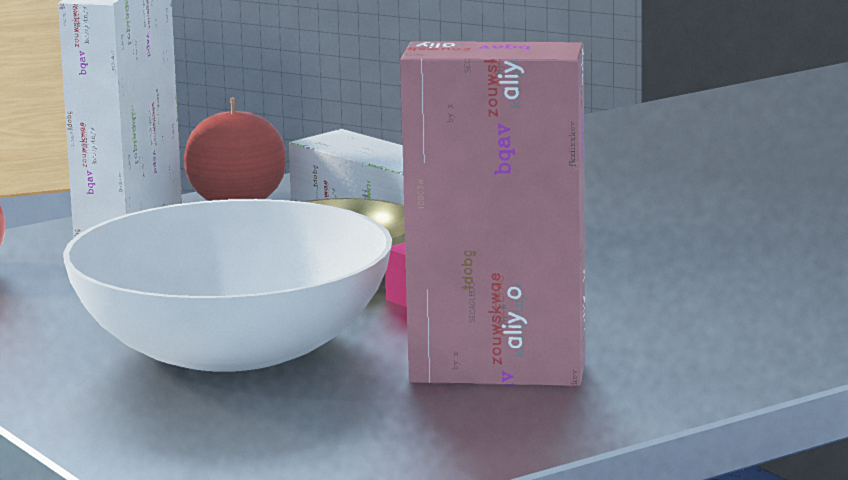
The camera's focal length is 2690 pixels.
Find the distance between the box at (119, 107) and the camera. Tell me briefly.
Depth: 5.2 feet.
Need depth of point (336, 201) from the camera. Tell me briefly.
It's about 5.4 feet away.
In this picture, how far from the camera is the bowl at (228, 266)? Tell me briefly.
Roughly 5.0 feet.
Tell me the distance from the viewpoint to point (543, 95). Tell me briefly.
Somewhere near 4.4 feet.
